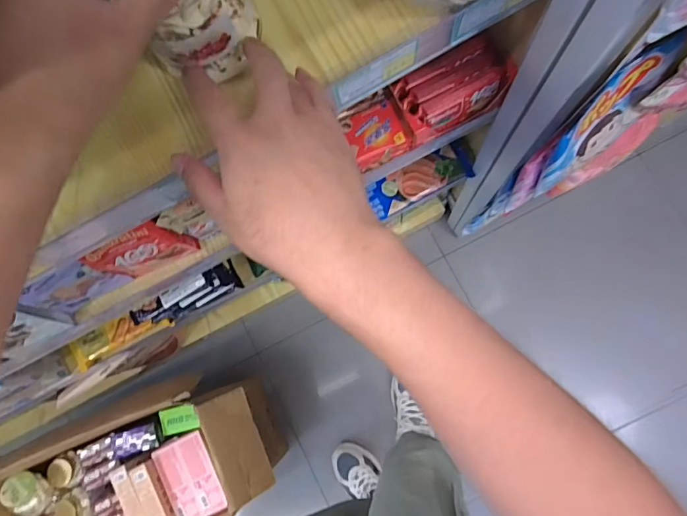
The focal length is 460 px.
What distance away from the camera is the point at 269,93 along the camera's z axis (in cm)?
28.1

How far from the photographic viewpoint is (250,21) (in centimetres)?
34.2

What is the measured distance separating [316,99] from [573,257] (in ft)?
5.338

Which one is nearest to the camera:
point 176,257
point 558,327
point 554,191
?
point 176,257

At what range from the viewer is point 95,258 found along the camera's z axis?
50.2 cm

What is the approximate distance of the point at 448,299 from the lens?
0.836ft

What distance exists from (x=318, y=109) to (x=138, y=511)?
1.027m

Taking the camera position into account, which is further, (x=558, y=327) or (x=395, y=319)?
(x=558, y=327)

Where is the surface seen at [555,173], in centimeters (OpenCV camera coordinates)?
(23.0, -9.2, 49.5)

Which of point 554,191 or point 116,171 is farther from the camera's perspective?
point 554,191

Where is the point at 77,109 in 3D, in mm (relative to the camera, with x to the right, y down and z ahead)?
(-136, -76, 233)

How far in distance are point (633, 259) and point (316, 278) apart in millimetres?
1566

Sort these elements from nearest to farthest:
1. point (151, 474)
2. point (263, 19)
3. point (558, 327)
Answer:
point (263, 19), point (151, 474), point (558, 327)

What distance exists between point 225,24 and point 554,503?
350 mm

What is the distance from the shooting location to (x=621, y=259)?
1524mm

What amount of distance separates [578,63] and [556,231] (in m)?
1.438

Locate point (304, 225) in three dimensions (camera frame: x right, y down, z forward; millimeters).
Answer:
(-21, -18, 246)

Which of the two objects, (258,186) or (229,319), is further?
(229,319)

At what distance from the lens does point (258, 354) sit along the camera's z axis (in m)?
1.306

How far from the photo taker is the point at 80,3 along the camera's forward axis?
0.743ft

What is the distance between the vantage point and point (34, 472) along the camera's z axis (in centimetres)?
107.3

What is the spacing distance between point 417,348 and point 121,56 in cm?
22.2

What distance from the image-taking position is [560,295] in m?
1.798
